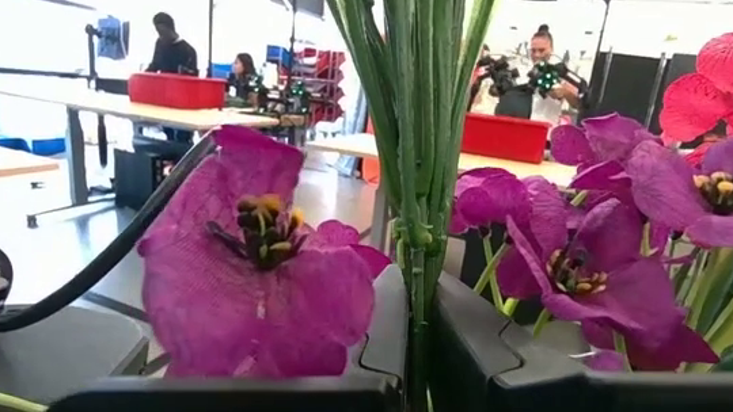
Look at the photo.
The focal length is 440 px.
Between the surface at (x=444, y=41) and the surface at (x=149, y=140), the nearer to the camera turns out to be the surface at (x=444, y=41).
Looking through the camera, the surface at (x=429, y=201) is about 0.096 m away.
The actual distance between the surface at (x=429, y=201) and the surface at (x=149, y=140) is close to 3.749 m.
